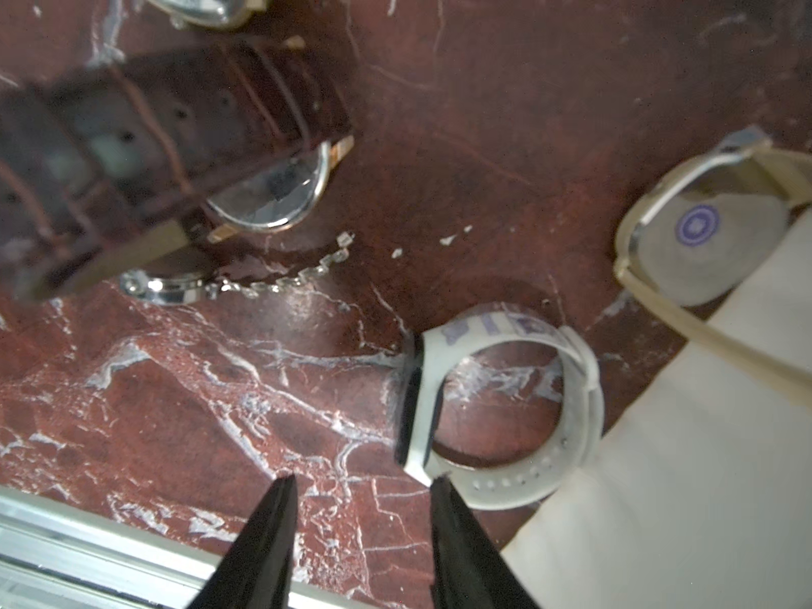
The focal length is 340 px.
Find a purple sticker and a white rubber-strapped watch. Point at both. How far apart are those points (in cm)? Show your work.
Purple sticker: pixel (697, 227), depth ~ 8.8 cm
White rubber-strapped watch: pixel (504, 487), depth ~ 12.6 cm
Gap across the image ~ 8.9 cm
Depth gap = 12.6 - 8.8 = 3.8 cm
Distance = sqrt(gap across the image**2 + depth gap**2) = sqrt(8.9**2 + 3.8**2) = 9.7 cm
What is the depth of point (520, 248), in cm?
10.1
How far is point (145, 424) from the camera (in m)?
0.138
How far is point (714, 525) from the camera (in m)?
0.074
